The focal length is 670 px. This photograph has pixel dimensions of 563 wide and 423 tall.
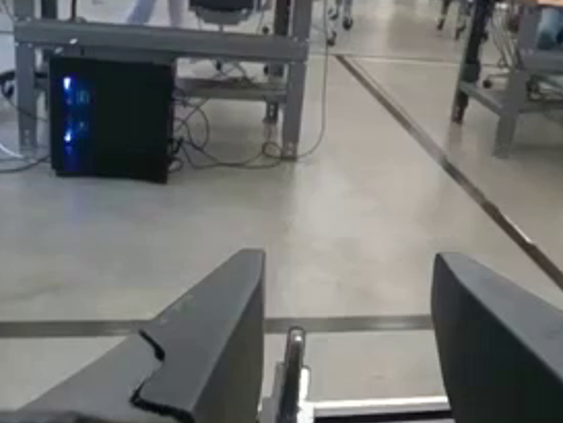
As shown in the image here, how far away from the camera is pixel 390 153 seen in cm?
298.6

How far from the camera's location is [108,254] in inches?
78.50

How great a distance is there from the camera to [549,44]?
3.17 metres

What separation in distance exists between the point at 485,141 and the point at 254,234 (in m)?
1.56

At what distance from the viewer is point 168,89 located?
2.39 meters

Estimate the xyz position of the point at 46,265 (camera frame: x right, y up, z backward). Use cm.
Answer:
(-65.8, -14.7, -190.3)

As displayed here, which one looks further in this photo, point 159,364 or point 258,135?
point 258,135

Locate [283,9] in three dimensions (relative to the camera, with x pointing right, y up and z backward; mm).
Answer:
(10, 855, -2774)

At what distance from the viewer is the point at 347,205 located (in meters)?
2.44

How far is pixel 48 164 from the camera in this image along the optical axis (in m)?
2.56

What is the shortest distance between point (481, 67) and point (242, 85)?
1.48m

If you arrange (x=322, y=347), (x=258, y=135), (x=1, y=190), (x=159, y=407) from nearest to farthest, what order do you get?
(x=159, y=407)
(x=322, y=347)
(x=1, y=190)
(x=258, y=135)

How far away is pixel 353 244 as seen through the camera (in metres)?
2.18

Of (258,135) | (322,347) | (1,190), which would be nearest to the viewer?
(322,347)

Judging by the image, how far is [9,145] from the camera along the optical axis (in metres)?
2.66

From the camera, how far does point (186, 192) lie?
2.43 m

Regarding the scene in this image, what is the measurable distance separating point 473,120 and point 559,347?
11.897ft

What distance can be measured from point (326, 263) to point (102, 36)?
120.0cm

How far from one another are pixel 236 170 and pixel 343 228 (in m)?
0.58

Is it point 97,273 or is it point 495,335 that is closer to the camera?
point 495,335

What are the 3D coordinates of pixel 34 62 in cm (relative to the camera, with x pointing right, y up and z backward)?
(-94.5, 57.1, -254.5)

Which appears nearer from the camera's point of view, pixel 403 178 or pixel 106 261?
pixel 106 261

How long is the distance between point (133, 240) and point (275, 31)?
1.14 meters
